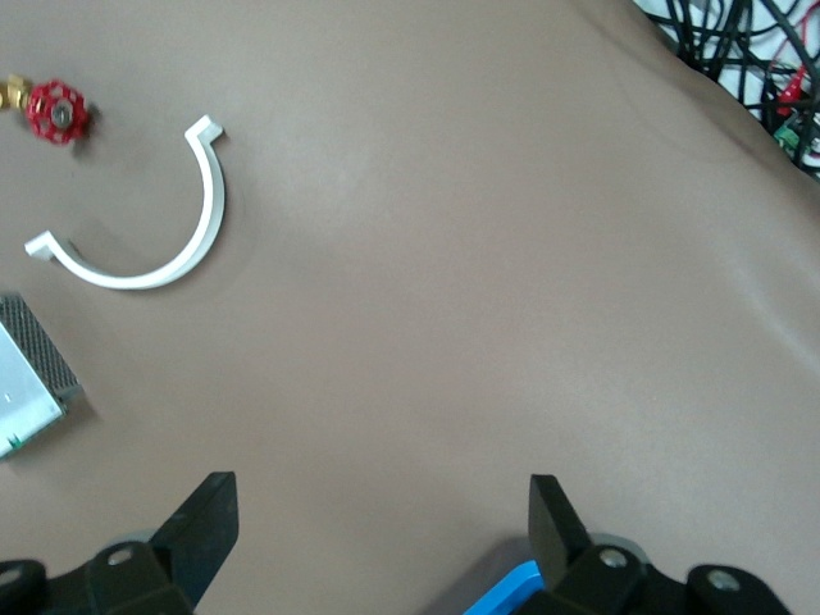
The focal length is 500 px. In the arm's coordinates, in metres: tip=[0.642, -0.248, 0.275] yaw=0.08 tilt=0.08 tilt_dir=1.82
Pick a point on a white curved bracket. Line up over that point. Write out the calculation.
White curved bracket: at (213, 201)
Spot straight below the gripper: (407, 378)
Offset right in the image ≈ -0.162 m
Offset up in the image ≈ 0.156 m
Image right, in the arm's axes = (cos(yaw), sin(yaw)) = (cos(0.08), sin(0.08)) = (0.997, 0.080)
Image up, in the arm's axes = (-sin(yaw), cos(yaw)) = (-0.080, 0.997)
Move = offset right × image right + offset up × image up = -0.162 × (0.997, 0.080) + 0.156 × (-0.080, 0.997) = (-0.174, 0.143) m
Target = tip + move = (0.642, -0.248) + (-0.174, 0.143) = (0.468, -0.105) m
Distance to move = √((-0.174)² + 0.143²) = 0.225 m
Lined up to begin with (within 0.02 m)? 0.225 ≥ 0.02, so no
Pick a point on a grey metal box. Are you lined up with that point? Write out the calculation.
Grey metal box: at (26, 386)
Spot straight below the gripper: (407, 378)
Offset right in the image ≈ -0.321 m
Offset up in the image ≈ 0.003 m
Image right, in the arm's axes = (cos(yaw), sin(yaw)) = (cos(0.08), sin(0.08)) = (0.997, 0.080)
Image up, in the arm's axes = (-sin(yaw), cos(yaw)) = (-0.080, 0.997)
Move = offset right × image right + offset up × image up = -0.321 × (0.997, 0.080) + 0.003 × (-0.080, 0.997) = (-0.320, -0.023) m
Target = tip + move = (0.642, -0.248) + (-0.320, -0.023) = (0.322, -0.271) m
Distance to move = √((-0.320)² + (-0.023)²) = 0.321 m
Lined up (within 0.02 m)? 0.321 ≥ 0.02, so no
